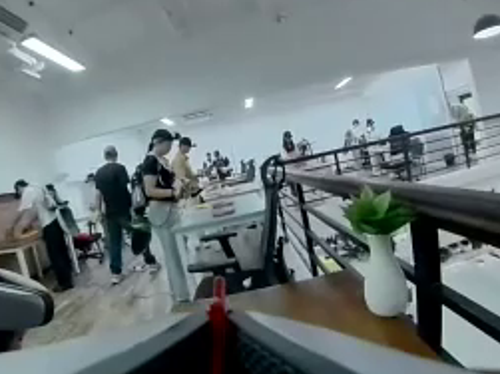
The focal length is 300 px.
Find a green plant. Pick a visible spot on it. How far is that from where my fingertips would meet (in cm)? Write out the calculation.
Where the fingertips would meet: pixel (207, 310), depth ≈ 10.7 cm
Green plant: pixel (373, 213), depth ≈ 63.1 cm
Forward = object depth − fingertip depth = 63.1 − 10.7 = 52.4 cm
Right of the fingertips ≈ 33.8 cm
Down from the fingertips ≈ 4.7 cm
Total distance = √(forward² + right² + down²) = √(52.4² + 33.8² + 4.7²) = 62.5 cm
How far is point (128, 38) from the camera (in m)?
4.418
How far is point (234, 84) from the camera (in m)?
4.652
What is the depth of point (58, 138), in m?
4.884
